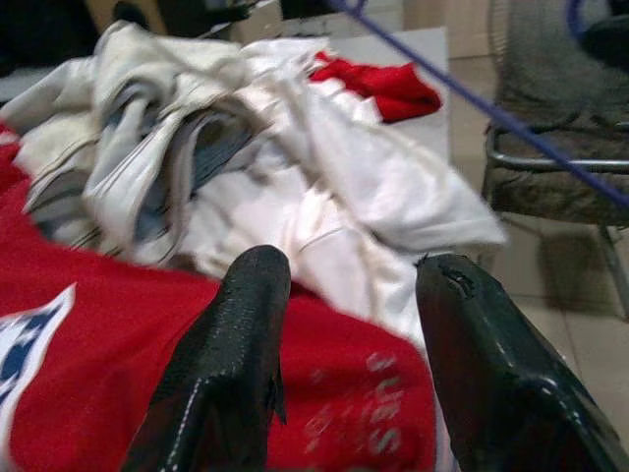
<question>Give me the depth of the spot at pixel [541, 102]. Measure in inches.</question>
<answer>33.9 inches</answer>
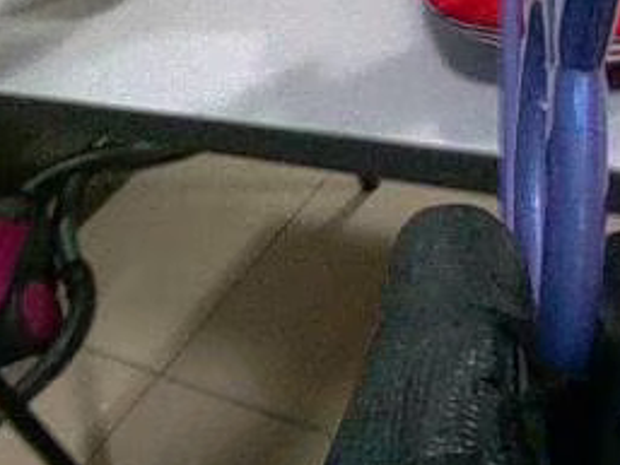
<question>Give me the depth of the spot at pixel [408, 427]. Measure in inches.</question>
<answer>2.4 inches</answer>
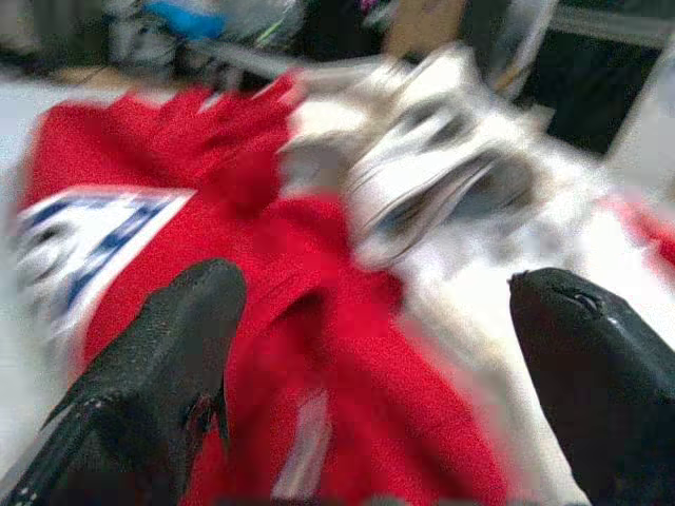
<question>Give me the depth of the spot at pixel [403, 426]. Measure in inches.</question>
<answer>6.0 inches</answer>
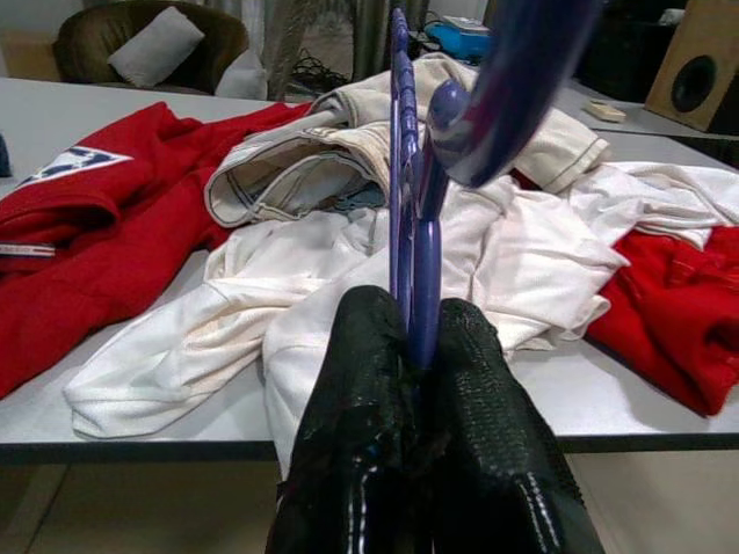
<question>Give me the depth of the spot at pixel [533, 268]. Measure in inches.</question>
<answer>12.7 inches</answer>
